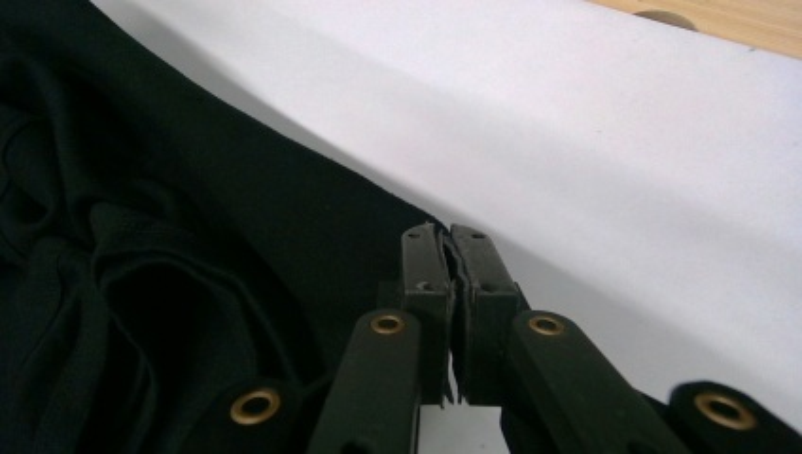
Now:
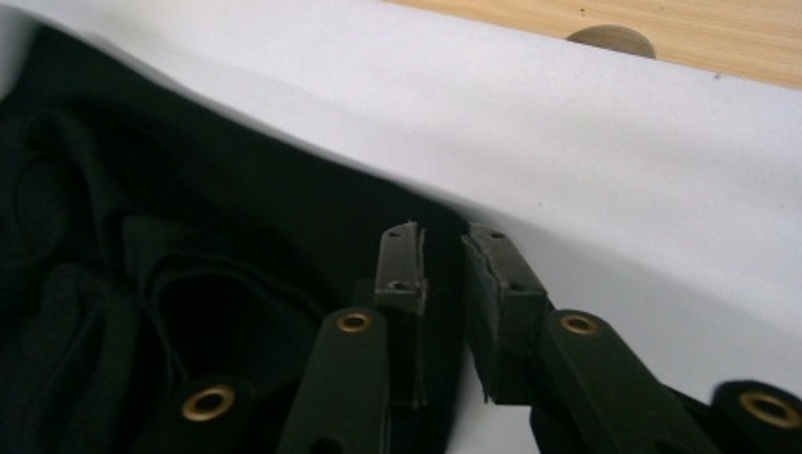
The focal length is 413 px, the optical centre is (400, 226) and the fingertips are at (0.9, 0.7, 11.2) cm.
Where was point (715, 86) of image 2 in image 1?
[748, 57]
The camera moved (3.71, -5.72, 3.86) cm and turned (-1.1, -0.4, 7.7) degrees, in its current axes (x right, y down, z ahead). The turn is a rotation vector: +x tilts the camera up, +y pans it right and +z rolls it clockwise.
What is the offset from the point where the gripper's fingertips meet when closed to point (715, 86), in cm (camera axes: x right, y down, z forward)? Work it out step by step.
Same point in image 1: (748, 57)
Lens distortion: small
With the camera's turn undone = (748, 57) rotated by (1.1, 0.4, -7.7) degrees = (729, 1)
Shift in y = 1 - 86 = -85 px
Pixels from centre = 1 - 226 = -225 px
Depth = (focal length · move down - pixels from centre · move ahead) / shift = (413 · (-5.72) - (-225) · 3.86) / (-85) = (-2362.36 - (-868.5)) / (-85) = -1493.86 / (-85) = 17.6 cm
Right of the camera ≈ 13.6 cm
Down from the camera ≈ -6.0 cm
Offset = (right, down, depth) - fingertips = (13.6, -6.0, 17.6) - (0.9, 0.7, 11.2) = (12.7, -6.7, 6.4) cm
Between the fingers? no
